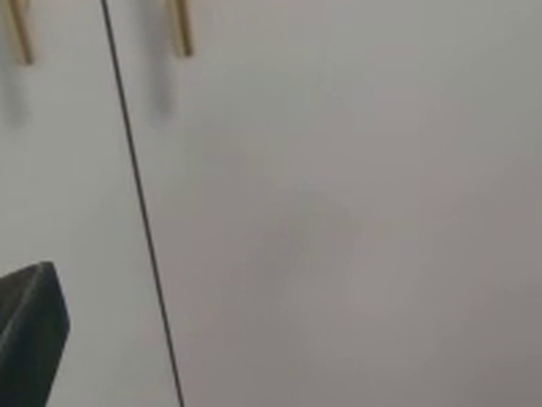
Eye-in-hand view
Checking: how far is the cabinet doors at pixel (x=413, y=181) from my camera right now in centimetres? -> 51.3 centimetres
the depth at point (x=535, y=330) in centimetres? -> 58.4 centimetres
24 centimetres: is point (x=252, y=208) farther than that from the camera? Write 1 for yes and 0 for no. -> 1
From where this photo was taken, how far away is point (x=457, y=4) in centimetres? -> 45.7 centimetres
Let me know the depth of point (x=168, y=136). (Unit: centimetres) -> 48.4 centimetres
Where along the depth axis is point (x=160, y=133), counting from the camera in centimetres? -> 48.2 centimetres
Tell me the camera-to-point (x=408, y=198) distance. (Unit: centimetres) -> 51.8 centimetres
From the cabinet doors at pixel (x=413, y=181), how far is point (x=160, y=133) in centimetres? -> 14.7 centimetres
